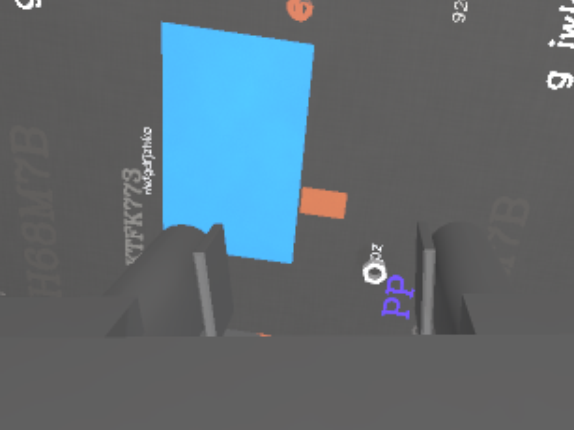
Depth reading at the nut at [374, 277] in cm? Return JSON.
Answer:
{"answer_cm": 23.1}
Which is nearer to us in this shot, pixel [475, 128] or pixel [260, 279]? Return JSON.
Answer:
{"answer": "pixel [475, 128]"}
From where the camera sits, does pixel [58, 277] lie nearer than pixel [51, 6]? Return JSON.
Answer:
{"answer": false}
